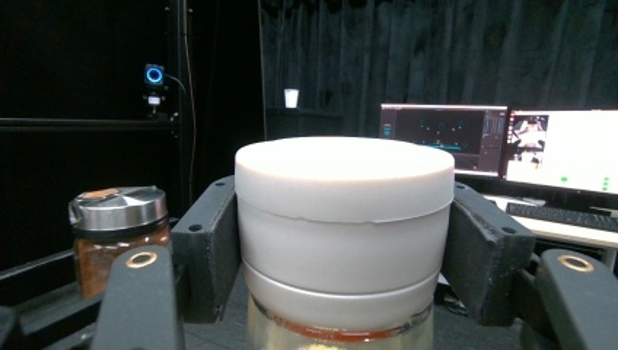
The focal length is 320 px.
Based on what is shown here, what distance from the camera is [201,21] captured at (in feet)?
4.304

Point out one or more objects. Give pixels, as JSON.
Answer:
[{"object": "orange jar", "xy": [120, 234]}]

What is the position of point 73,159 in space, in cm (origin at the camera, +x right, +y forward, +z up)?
(-77.6, 103.9, 5.0)

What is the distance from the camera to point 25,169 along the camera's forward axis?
925 mm

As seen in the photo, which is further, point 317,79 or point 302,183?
point 317,79

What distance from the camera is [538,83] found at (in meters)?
1.561

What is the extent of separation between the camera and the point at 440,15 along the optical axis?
1.736 meters

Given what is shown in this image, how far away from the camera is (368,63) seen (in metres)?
1.972

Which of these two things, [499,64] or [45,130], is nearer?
[45,130]

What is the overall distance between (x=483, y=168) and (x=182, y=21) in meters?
1.543

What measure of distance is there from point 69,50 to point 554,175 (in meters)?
1.952

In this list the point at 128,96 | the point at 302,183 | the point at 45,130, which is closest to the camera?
the point at 302,183

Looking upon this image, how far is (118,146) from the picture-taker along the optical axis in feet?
3.851

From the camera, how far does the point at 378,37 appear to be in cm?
193.5

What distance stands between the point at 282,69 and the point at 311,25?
0.352 meters

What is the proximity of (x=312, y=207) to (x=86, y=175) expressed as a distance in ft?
4.174

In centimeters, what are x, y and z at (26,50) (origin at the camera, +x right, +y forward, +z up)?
(-82.8, 92.8, 36.6)

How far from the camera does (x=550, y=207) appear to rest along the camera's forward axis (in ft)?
4.353
